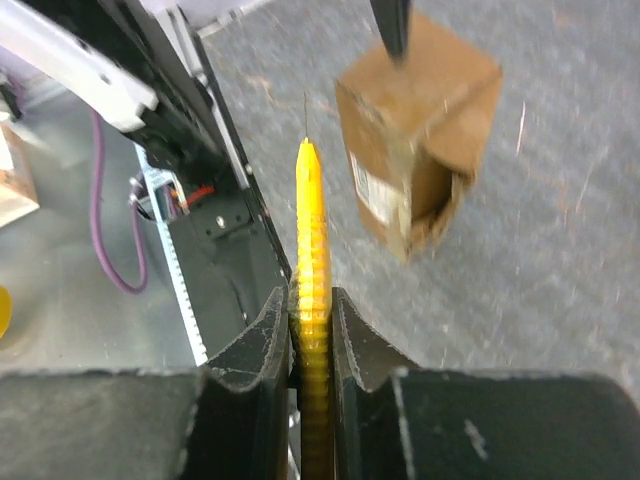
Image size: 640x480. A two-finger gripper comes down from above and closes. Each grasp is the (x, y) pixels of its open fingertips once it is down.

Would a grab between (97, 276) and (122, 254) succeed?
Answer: Yes

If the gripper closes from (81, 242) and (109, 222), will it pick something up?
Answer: No

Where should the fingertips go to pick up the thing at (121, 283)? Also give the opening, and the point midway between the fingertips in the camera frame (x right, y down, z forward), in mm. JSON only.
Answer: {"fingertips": [[102, 276], [120, 260]], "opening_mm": 29, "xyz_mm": [-258, 34, 485]}

